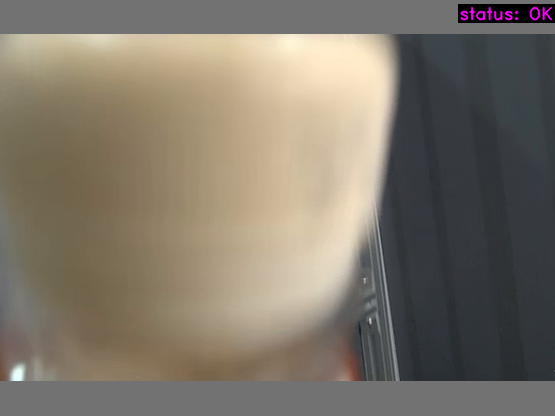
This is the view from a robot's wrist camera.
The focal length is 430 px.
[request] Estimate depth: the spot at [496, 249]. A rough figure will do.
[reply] 618 millimetres
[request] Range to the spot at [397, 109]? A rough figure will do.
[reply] 665 millimetres
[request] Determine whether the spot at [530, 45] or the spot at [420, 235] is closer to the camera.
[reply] the spot at [530, 45]
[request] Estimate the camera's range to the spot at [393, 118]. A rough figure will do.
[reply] 670 millimetres
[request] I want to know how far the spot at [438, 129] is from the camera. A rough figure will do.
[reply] 638 millimetres
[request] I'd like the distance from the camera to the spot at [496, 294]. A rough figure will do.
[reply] 624 millimetres
